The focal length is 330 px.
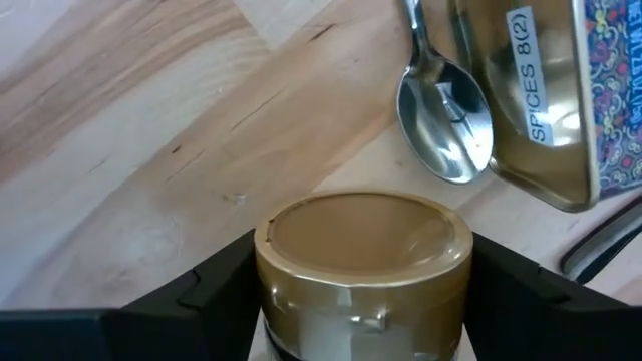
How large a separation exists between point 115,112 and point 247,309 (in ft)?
0.229

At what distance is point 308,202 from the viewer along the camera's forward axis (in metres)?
0.107

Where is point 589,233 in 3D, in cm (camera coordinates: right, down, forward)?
(10.8, 2.0, 13.0)

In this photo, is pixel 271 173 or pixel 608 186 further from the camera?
pixel 271 173

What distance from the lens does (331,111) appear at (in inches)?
4.06

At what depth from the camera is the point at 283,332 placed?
0.075 meters

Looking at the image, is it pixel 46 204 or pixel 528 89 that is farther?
pixel 46 204

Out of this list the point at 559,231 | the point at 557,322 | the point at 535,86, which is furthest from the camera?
the point at 559,231

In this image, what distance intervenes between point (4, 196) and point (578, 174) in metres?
0.162

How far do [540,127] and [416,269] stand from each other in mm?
48

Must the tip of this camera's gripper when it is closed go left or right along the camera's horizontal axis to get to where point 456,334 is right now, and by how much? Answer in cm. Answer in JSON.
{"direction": "right", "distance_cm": 2.2}

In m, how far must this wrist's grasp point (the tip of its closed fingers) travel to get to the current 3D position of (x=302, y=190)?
0.024

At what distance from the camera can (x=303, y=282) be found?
68 mm

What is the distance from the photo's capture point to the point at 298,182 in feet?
0.360

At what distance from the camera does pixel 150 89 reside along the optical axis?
0.095 meters

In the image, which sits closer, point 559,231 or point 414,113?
point 414,113

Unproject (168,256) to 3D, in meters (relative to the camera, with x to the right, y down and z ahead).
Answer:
(-0.055, 0.026, 0.114)

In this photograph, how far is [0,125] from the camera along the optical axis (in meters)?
0.094

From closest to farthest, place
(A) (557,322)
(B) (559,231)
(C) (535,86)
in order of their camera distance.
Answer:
(A) (557,322)
(C) (535,86)
(B) (559,231)

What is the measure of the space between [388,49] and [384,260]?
0.207 ft

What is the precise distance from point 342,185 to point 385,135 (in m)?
0.022

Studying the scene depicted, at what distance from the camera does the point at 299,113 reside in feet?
0.336

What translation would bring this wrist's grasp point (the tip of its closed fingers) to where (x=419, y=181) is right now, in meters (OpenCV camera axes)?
(0.024, -0.020, 0.005)

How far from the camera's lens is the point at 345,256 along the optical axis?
0.080 m

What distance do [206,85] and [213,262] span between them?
5.2 centimetres

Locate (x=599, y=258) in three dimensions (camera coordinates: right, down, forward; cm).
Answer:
(11.4, 3.1, 13.3)

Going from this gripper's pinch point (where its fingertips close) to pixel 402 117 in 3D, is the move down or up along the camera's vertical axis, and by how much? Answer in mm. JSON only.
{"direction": "up", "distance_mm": 39}
